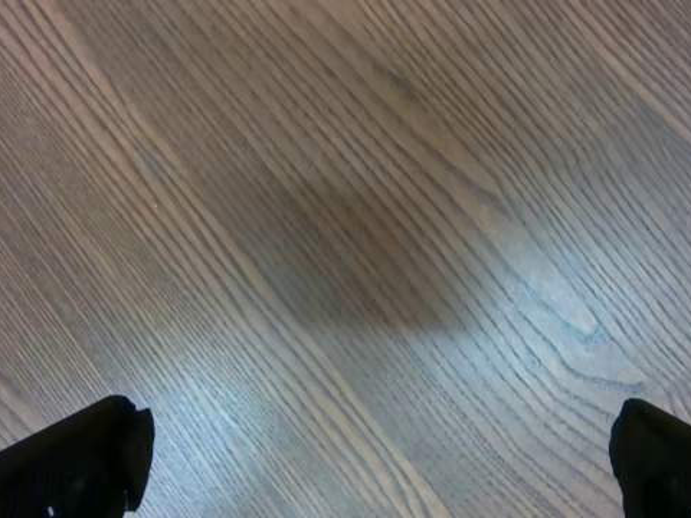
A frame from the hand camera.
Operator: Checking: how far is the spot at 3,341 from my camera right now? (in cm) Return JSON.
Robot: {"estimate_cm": 28.3}
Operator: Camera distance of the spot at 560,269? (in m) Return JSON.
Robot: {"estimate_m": 0.232}
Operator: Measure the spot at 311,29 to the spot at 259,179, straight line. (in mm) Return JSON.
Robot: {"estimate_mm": 82}
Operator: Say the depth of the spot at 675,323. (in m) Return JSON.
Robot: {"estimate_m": 0.225}
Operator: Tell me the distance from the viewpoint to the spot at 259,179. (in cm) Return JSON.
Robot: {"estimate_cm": 25.2}
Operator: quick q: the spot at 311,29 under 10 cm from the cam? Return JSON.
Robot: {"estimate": false}
